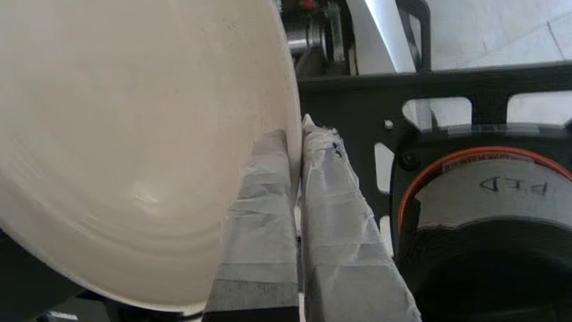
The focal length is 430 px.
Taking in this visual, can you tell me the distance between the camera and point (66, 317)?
0.385 m

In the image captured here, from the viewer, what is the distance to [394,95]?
0.243m

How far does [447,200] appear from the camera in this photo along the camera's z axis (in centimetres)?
19.8

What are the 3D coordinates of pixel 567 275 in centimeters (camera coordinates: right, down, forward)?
(9.9, 4.1, 15.6)

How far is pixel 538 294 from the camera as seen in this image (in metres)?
0.158

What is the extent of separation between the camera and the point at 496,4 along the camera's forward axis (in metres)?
0.973

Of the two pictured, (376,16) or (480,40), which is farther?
(480,40)

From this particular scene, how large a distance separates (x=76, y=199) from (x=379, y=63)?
71.5 cm

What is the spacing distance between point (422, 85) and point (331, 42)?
0.740 metres

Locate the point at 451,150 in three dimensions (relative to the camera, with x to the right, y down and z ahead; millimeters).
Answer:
(86, -6, 230)

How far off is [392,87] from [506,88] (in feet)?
0.185

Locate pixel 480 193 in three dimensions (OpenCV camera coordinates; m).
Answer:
(0.085, 0.014, 0.192)

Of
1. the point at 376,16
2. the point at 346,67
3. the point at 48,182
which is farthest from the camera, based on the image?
the point at 346,67

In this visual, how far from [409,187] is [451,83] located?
60mm

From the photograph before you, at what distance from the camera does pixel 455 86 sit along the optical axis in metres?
0.233

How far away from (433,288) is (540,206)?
5.7 centimetres

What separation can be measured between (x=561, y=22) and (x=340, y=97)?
93.2cm

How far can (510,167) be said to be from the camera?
0.674 feet

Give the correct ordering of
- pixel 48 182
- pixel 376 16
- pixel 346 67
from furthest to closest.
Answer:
pixel 346 67, pixel 376 16, pixel 48 182

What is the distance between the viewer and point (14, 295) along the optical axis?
0.263 m

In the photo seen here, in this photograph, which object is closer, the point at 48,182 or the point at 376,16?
the point at 48,182

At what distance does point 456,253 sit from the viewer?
168 mm
